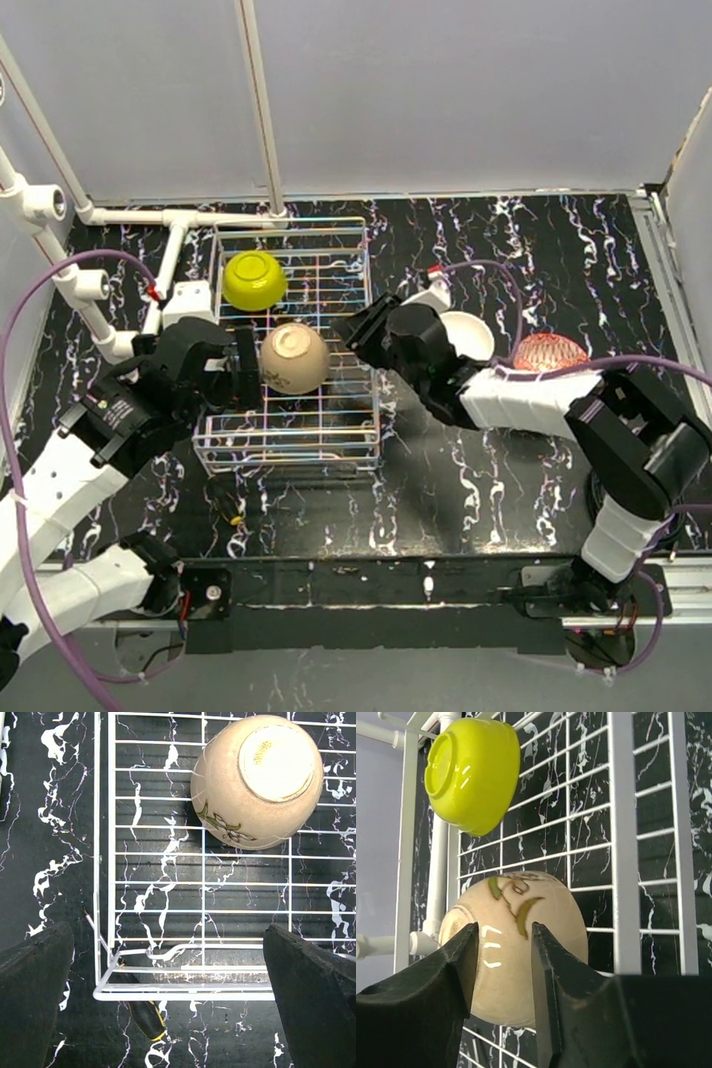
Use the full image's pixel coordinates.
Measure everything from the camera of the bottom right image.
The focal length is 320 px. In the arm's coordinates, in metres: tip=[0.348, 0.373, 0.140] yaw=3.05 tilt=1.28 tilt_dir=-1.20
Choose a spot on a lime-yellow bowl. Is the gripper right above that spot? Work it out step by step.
Lime-yellow bowl: pixel (471, 771)
Where the gripper would land: (654, 934)
Offset right in the image ≈ -0.099 m
Offset up in the image ≈ 0.137 m
Image right, in the arm's axes = (cos(yaw), sin(yaw)) = (cos(3.05), sin(3.05)) = (-0.996, 0.091)
Image up, in the arm's axes = (-sin(yaw), cos(yaw)) = (-0.091, -0.996)
Move = offset right * image right + offset up * image up = -0.099 * (-0.996, 0.091) + 0.137 * (-0.091, -0.996) = (0.086, -0.145) m
New position = tip + move = (0.348, 0.373) + (0.086, -0.145) = (0.434, 0.228) m
Length of the move = sqrt(0.086^2 + (-0.145)^2) = 0.169 m
Lined up (within 0.02 m)? 0.169 >= 0.02, so no
